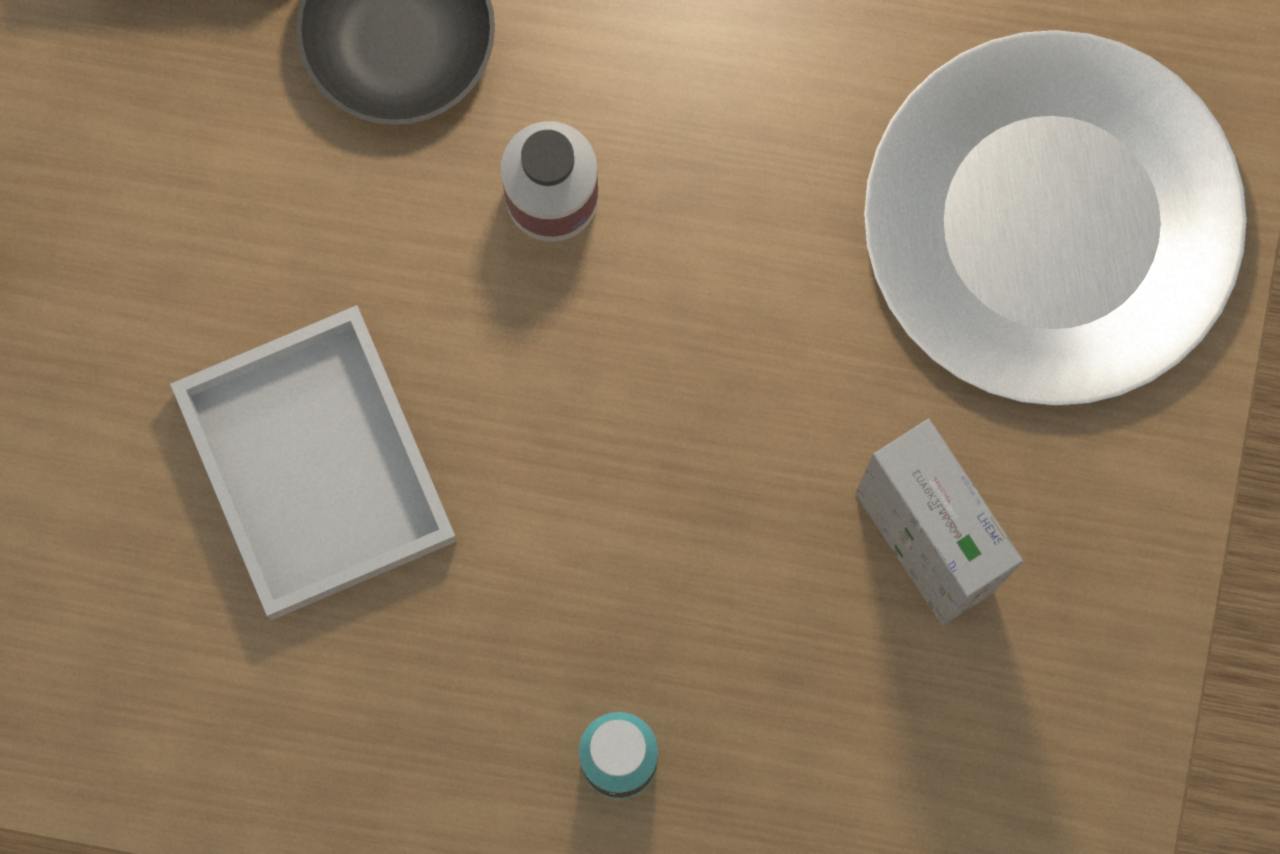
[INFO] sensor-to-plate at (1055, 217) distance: 2.2 m
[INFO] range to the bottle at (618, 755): 2.0 m
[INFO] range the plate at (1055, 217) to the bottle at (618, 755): 0.4 m
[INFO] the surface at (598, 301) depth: 2.2 m
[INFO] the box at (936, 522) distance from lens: 2.0 m
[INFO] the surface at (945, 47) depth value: 2.2 m
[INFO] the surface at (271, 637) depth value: 2.2 m
